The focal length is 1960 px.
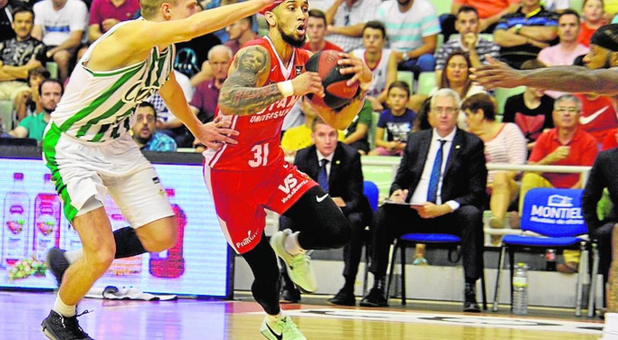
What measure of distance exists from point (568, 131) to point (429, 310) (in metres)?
2.53

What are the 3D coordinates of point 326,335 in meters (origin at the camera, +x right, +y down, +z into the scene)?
(0.12, 1.09, 12.87)

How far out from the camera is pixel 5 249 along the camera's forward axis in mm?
18092

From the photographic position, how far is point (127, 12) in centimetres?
2493

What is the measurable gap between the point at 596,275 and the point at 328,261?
3214 mm

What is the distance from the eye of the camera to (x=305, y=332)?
13.2 m

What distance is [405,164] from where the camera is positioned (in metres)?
18.5

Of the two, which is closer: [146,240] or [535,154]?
[146,240]

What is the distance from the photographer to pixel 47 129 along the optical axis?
447 inches

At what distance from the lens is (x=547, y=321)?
16.1m

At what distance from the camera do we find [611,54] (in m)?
11.2

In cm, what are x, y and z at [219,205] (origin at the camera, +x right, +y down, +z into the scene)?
(-55, 22, 1198)

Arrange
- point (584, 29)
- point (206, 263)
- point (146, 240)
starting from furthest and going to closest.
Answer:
1. point (584, 29)
2. point (206, 263)
3. point (146, 240)

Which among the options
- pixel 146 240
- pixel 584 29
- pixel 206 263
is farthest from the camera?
pixel 584 29

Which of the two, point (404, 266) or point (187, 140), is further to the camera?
point (187, 140)

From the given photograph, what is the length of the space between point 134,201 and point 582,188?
311 inches

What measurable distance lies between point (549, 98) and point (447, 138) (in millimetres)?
1859

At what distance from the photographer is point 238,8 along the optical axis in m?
9.85

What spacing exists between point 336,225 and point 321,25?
9669 millimetres

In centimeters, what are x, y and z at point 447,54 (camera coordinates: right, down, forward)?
(148, -124, 2096)

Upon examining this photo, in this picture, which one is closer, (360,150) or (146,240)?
(146,240)

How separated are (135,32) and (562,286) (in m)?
8.83

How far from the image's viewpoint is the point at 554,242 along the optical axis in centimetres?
1744
